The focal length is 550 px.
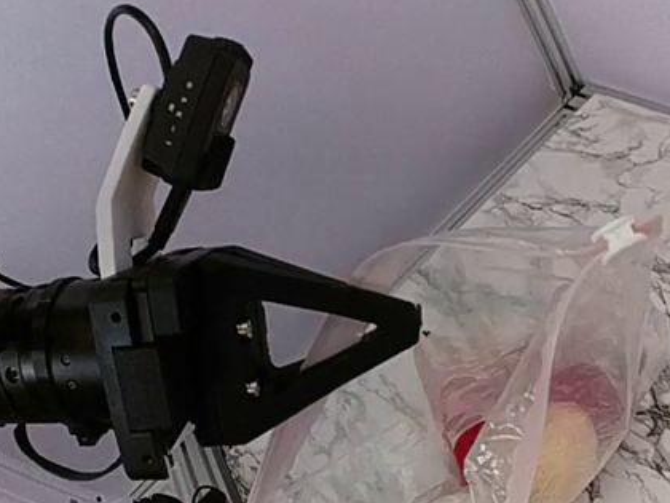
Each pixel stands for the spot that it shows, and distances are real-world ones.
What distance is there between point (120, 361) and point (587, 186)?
577 mm

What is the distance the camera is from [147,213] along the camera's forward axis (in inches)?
7.75

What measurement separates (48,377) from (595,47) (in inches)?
28.53

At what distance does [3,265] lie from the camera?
0.541m

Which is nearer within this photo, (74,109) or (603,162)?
(74,109)

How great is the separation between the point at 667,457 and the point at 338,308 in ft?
1.135

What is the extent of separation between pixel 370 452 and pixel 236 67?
1.492 feet

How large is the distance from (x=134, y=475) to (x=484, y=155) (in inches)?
26.66

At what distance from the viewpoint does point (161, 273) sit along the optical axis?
0.159 metres

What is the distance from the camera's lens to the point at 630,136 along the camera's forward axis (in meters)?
0.596

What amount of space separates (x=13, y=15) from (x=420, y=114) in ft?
1.611

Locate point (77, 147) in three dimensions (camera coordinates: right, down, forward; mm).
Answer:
(-274, -110, 536)

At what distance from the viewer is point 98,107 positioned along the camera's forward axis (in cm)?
53.1

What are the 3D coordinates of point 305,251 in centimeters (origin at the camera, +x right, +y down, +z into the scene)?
(-3.7, 0.0, 69.0)

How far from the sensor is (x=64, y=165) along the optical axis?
53.7 cm

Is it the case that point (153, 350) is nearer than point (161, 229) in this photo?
Yes

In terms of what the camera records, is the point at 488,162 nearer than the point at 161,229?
No

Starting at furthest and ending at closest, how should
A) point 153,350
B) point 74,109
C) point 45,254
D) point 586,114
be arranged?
point 586,114
point 45,254
point 74,109
point 153,350

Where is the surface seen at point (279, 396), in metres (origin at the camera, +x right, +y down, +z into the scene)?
(-0.020, 0.051, 0.188)

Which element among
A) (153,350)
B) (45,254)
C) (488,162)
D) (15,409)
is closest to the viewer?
(153,350)

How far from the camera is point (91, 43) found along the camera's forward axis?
1.647 ft

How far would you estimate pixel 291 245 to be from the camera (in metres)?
0.677

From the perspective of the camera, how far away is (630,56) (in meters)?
0.599
